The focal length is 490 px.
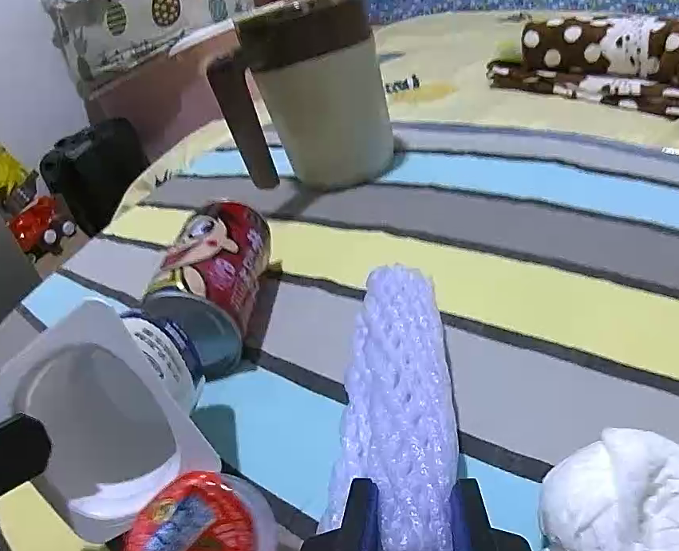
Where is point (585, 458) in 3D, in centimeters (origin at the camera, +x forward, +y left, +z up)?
(9.8, -5.7, -4.1)

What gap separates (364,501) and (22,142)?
4.842 ft

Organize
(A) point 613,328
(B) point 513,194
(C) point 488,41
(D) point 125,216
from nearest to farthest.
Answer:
(A) point 613,328 → (B) point 513,194 → (D) point 125,216 → (C) point 488,41

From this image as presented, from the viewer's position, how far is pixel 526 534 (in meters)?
0.120

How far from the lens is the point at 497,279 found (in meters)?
0.215

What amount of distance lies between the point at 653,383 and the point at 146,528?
171mm

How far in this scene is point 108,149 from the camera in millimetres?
1063

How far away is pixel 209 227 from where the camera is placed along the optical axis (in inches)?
9.20

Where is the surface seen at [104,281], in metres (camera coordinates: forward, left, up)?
(0.349, 0.181, 0.003)

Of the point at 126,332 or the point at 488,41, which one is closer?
the point at 126,332

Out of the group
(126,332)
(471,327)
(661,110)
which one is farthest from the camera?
(661,110)

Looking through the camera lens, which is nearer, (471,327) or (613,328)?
(613,328)

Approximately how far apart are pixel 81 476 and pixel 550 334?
17.7cm

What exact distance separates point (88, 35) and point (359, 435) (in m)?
1.267

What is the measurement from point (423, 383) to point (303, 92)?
0.718ft

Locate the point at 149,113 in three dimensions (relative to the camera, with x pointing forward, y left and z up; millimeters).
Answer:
(1142, 482, 424)

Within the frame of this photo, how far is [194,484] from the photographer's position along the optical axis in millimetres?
121

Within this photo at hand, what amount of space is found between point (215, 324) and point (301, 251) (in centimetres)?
9.1

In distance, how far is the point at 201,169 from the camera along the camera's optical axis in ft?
1.575

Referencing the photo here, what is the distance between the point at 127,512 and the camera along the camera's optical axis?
0.129 m

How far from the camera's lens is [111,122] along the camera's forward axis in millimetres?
1122

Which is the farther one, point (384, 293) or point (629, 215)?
point (629, 215)

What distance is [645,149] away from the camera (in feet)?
0.934
